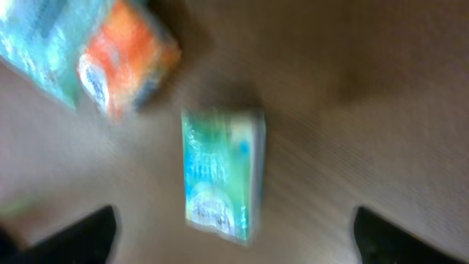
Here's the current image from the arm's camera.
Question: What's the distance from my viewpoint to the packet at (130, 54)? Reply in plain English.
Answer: 6.2 inches or so.

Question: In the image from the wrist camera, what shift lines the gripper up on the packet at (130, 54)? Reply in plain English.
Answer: 2.7 inches to the left and 2.1 inches up, then it's aligned.

